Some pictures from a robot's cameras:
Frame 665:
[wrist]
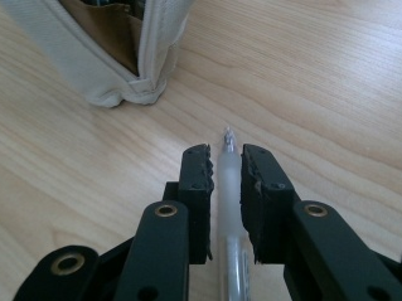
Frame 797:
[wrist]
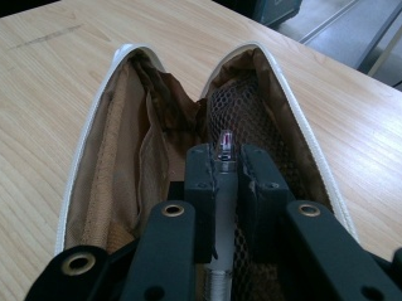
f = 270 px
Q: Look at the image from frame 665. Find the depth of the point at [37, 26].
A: Approximately 103 millimetres.
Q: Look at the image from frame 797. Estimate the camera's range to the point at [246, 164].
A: Approximately 89 millimetres.
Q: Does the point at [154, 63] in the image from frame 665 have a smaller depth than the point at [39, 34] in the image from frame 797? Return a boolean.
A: True
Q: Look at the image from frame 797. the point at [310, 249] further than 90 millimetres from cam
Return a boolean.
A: False
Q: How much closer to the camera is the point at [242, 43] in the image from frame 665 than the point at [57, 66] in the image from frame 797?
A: 121 millimetres.
